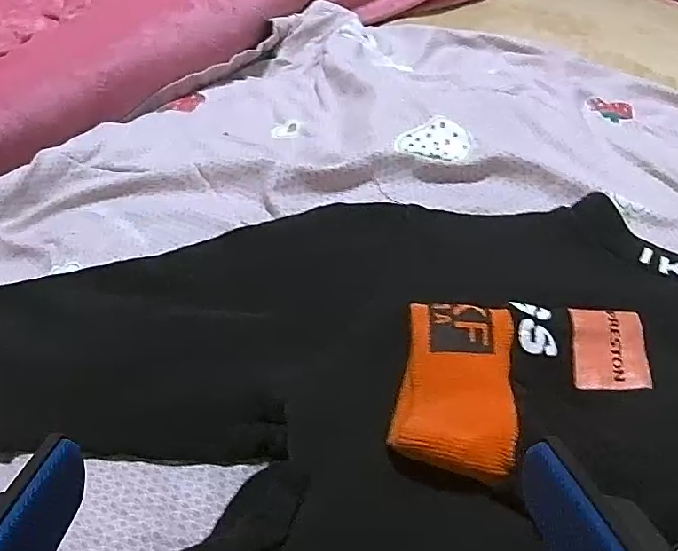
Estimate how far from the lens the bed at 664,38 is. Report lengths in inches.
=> 32.8 in
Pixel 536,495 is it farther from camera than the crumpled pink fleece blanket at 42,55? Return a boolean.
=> false
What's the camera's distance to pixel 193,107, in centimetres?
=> 52.9 cm
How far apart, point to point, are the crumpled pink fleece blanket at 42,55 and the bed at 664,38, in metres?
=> 1.024 m
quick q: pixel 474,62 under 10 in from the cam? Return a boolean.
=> false
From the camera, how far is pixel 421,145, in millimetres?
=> 404 mm
